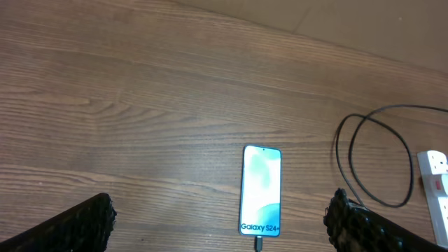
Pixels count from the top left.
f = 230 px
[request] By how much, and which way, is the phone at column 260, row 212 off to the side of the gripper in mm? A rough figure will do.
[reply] right: 65 mm
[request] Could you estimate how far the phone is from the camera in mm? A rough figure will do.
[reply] 406 mm
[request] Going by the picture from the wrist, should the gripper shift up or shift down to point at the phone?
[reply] down
